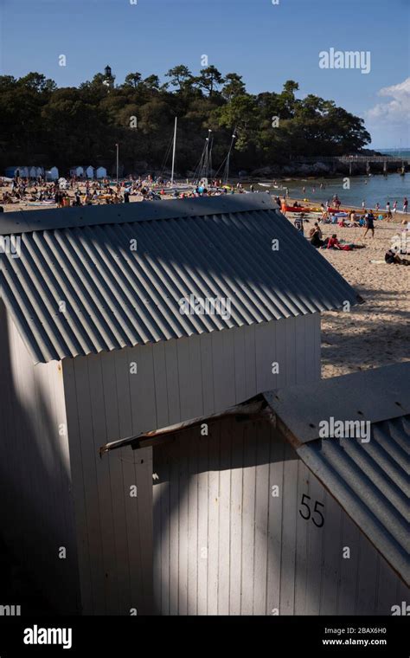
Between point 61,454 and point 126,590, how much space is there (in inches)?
70.6

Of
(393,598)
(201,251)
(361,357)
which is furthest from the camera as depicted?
(361,357)

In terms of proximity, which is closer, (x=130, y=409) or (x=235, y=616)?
(x=235, y=616)

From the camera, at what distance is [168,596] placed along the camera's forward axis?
18.6 feet

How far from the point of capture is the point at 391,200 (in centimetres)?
7462

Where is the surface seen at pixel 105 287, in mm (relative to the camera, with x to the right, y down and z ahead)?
(-1054, -433, 6918)

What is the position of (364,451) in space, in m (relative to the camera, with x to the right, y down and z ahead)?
(0.95, 0.73, 3.90)

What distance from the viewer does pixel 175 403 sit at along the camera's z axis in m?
7.03

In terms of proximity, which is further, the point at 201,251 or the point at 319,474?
the point at 201,251

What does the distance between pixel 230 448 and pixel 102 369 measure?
2.20m

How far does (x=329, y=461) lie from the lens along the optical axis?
3.82 meters

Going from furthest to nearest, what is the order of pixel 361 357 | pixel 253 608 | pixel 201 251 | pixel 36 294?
1. pixel 361 357
2. pixel 201 251
3. pixel 36 294
4. pixel 253 608

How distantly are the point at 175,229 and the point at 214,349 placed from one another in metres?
1.73

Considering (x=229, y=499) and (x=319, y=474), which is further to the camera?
(x=229, y=499)

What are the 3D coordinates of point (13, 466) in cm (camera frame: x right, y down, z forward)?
(-224, 160, 766)

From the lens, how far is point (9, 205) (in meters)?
47.5

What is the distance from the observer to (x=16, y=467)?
298 inches

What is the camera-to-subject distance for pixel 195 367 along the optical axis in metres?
7.07

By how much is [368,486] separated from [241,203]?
5504 millimetres

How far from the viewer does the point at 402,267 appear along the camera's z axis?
2544cm

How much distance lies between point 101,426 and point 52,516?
4.08 ft

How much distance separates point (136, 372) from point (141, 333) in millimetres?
451

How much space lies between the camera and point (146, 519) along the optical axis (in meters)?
7.05
